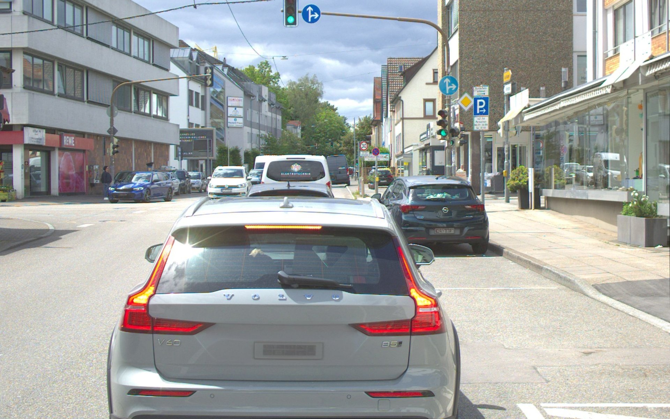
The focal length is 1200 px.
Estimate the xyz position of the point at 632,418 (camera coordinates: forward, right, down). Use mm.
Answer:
(8099, 2030, 1434)

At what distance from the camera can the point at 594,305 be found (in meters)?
14.7

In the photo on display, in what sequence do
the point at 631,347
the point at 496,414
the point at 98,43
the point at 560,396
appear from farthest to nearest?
the point at 98,43 → the point at 631,347 → the point at 560,396 → the point at 496,414

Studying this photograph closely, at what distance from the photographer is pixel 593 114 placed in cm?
3112

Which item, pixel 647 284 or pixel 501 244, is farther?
pixel 501 244

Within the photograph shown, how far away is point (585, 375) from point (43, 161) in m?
53.3

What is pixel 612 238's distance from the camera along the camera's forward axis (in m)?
24.3

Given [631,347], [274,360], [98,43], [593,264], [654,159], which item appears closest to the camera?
[274,360]

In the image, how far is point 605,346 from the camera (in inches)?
449

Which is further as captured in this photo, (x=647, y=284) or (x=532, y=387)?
(x=647, y=284)

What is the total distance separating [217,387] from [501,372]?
4953mm

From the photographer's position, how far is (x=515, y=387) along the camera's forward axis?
9.32m

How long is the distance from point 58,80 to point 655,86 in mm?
45105

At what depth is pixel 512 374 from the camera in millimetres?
9906

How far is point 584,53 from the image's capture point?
53116 mm

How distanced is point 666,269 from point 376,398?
12670mm

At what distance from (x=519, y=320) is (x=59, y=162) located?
52483 mm

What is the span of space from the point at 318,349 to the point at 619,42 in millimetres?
32112

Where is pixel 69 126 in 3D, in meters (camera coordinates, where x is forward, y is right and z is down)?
(61.59, -13.55, -4.02)

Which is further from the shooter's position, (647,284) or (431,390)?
(647,284)

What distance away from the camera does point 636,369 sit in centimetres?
1013

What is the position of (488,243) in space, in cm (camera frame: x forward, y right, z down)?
(2207, 287, 70)

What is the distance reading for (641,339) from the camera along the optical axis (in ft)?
38.8
